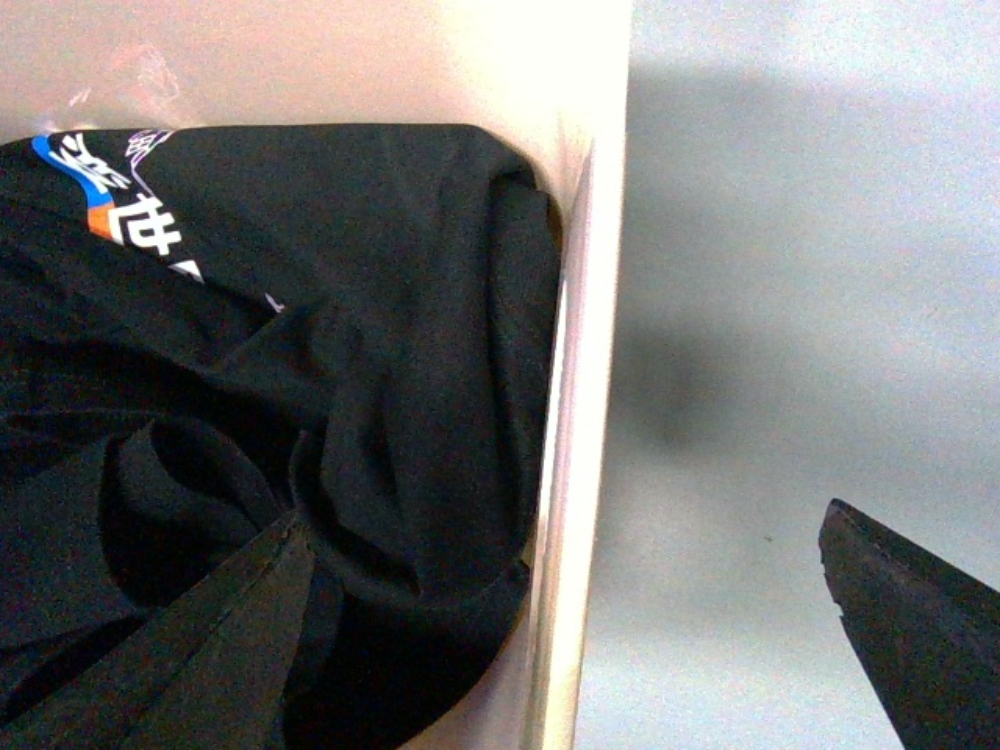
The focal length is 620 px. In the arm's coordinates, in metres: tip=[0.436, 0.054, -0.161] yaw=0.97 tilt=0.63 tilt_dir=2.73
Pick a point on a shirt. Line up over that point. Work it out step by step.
Shirt: pixel (314, 361)
Where the gripper would land: (570, 471)
Offset right in the picture ≈ -0.100 m
Offset up in the picture ≈ 0.043 m
Picture right, in the arm's axes = (cos(yaw), sin(yaw)) = (cos(0.97), sin(0.97)) = (0.565, 0.825)
Picture up, in the arm's axes = (-sin(yaw), cos(yaw)) = (-0.825, 0.565)
Move = offset right · picture right + offset up · picture up = -0.100 · (0.565, 0.825) + 0.043 · (-0.825, 0.565) = (-0.092, -0.058) m
Target = tip + move = (0.436, 0.054) + (-0.092, -0.058) = (0.344, -0.004) m
Length of the move = √((-0.092)² + (-0.058)²) = 0.109 m
Lined up before moving (within 0.02 m)? 0.109 ≥ 0.02, so no
